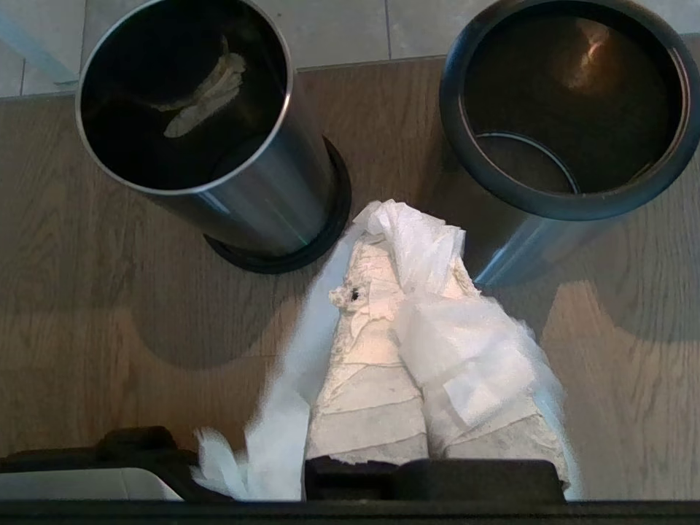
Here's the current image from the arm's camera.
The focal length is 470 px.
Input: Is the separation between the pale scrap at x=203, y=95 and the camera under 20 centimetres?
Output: no
